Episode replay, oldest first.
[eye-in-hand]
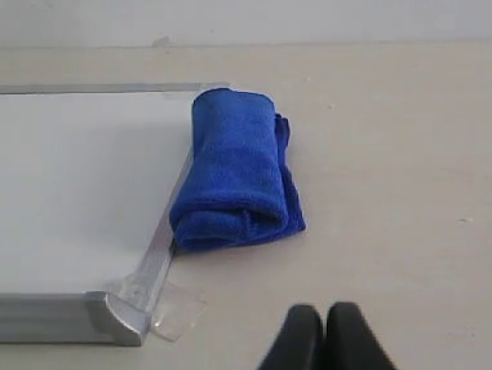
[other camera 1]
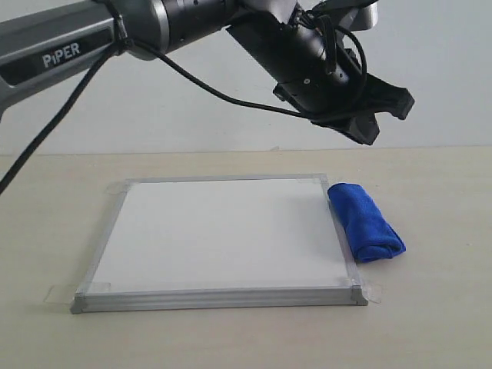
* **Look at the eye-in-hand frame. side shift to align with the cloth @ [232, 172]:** 0.057 m left
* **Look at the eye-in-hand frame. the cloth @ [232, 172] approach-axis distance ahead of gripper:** 0.275 m
